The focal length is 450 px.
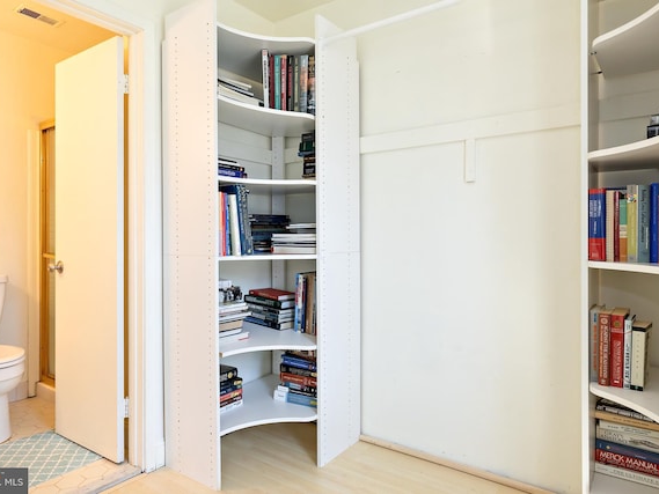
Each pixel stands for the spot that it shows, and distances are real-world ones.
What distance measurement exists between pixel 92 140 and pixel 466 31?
6.03ft

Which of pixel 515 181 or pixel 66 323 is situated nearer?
pixel 515 181

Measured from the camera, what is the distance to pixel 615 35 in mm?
1357

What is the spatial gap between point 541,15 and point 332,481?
2160 millimetres

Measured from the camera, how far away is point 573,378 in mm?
1805

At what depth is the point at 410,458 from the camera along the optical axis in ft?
7.04

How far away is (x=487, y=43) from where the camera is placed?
1.97 metres

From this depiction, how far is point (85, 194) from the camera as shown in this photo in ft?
7.18

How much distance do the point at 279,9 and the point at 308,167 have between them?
40.4 inches

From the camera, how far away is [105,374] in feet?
6.87

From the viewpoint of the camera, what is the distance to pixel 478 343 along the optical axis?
6.60 ft

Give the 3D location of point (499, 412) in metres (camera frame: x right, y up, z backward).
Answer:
(0.74, -0.73, -1.97)

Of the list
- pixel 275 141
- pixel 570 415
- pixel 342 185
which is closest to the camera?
pixel 570 415

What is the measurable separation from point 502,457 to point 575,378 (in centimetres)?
48

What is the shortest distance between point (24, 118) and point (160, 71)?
4.85ft

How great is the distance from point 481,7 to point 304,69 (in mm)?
834

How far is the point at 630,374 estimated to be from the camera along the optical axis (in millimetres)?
1445

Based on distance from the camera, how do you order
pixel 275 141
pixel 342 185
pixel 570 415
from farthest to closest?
pixel 275 141
pixel 342 185
pixel 570 415

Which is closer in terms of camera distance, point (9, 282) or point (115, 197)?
point (115, 197)

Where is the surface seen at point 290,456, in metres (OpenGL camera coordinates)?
(-0.19, -1.02, -2.17)

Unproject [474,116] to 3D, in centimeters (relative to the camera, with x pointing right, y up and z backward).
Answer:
(65, 58, -201)

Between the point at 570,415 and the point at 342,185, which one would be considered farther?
the point at 342,185

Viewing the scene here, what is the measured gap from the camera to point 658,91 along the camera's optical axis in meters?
1.64
